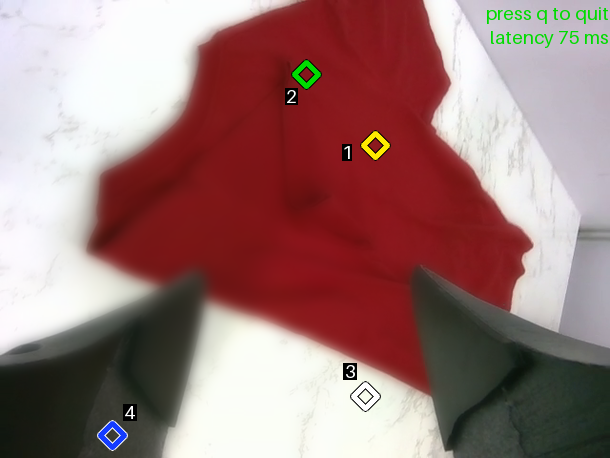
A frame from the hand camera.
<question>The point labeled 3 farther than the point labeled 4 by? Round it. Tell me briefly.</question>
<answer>Close to 37 cm.</answer>
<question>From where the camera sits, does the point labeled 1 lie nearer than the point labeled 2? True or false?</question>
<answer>false</answer>
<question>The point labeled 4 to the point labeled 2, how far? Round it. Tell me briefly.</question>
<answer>The distance is about 37 cm.</answer>
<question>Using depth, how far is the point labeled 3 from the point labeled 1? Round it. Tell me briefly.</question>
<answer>Around 30 cm, point to point.</answer>
